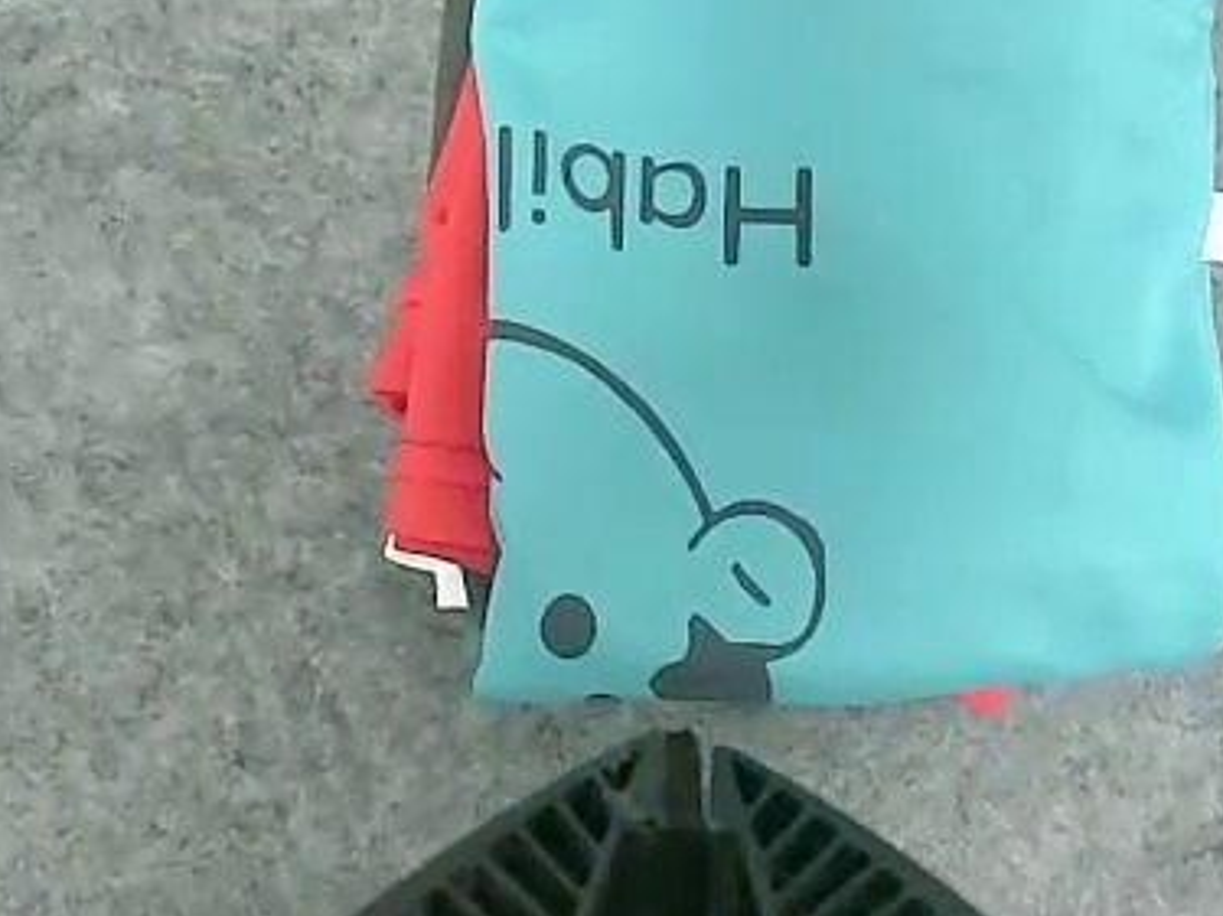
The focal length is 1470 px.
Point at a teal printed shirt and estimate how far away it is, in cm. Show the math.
Location: (852, 246)
Opposite edges: (495, 238), (1202, 235)
Size in pixels = √((1202 − 495)² + (238 − 235)²) = 707 px
Physical size ≈ 13.7 cm
Depth = focal length × physical size ÷ size in pixels = 1470 × 13.7 ÷ 707 = 28.5 cm
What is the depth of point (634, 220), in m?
0.269
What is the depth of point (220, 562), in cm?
30.3
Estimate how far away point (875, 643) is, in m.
0.270
